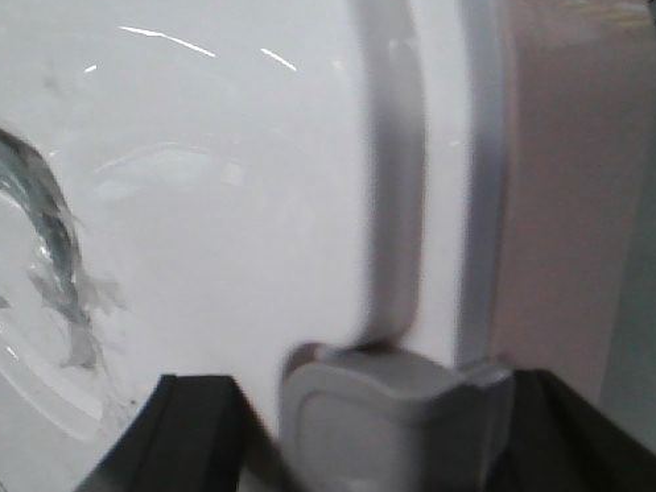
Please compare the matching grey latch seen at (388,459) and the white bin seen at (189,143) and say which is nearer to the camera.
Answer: matching grey latch
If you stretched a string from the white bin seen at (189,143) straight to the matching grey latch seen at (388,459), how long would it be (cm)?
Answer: 6.2
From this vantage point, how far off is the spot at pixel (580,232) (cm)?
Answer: 10.7
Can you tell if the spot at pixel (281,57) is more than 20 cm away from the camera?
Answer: No
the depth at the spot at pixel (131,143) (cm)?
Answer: 12.2
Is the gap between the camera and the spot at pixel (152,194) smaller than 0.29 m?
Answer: Yes
